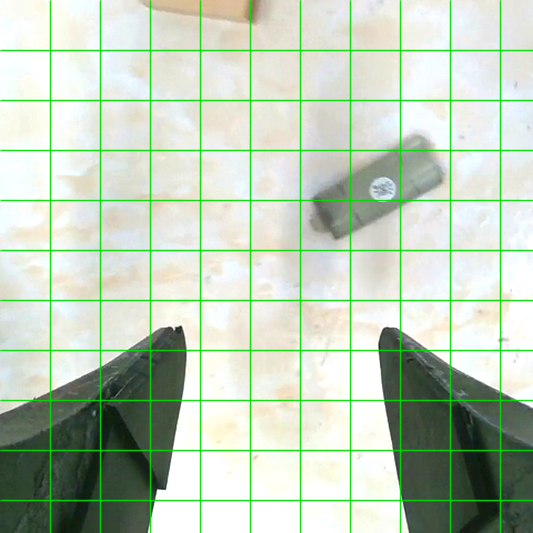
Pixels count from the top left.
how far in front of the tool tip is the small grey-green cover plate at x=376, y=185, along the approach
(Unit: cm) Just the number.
8.8
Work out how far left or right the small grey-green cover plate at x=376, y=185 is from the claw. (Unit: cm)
right by 4.3
